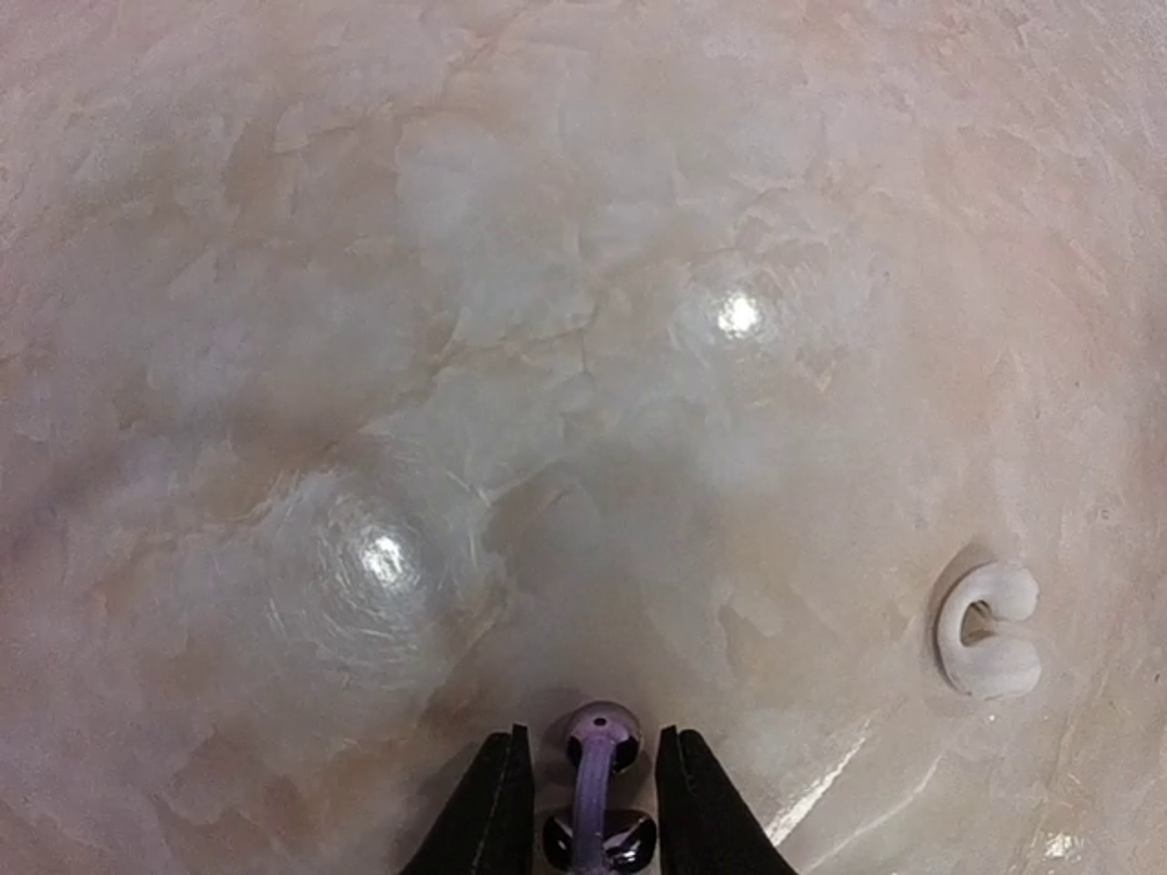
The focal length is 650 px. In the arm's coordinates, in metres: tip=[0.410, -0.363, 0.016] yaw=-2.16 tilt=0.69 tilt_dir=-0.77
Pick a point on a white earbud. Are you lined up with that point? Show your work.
White earbud: pixel (994, 666)
Where the gripper would land if lowered vertically: (593, 756)
Error right in the picture ≈ 0.077 m
Error up in the picture ≈ 0.007 m
Picture right, in the arm's axes = (cos(yaw), sin(yaw)) = (cos(-2.16), sin(-2.16)) = (-0.556, -0.831)
Picture up, in the arm's axes = (-sin(yaw), cos(yaw)) = (0.831, -0.556)
Move = error right × picture right + error up × picture up = 0.077 × (-0.556, -0.831) + 0.007 × (0.831, -0.556) = (-0.037, -0.068) m
Target = tip + move = (0.410, -0.363) + (-0.037, -0.068) = (0.373, -0.431) m
Length of the move = √((-0.037)² + (-0.068)²) = 0.077 m
Lined up (within 0.02 m)? 0.077 ≥ 0.02, so no
